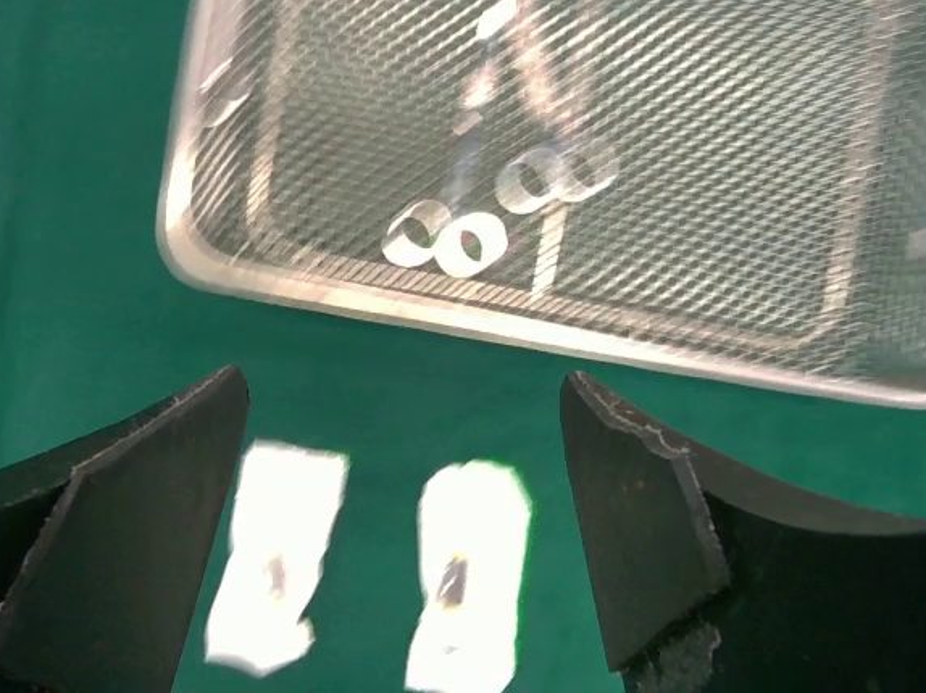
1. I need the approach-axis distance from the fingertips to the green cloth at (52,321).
Close to 4.5 inches.
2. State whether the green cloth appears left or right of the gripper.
Left.
